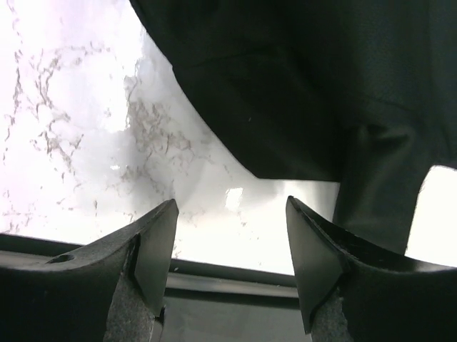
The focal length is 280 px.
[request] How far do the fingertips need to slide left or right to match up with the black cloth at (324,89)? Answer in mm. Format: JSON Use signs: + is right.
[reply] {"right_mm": 46}
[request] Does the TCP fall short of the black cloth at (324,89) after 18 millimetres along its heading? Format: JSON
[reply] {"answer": true}
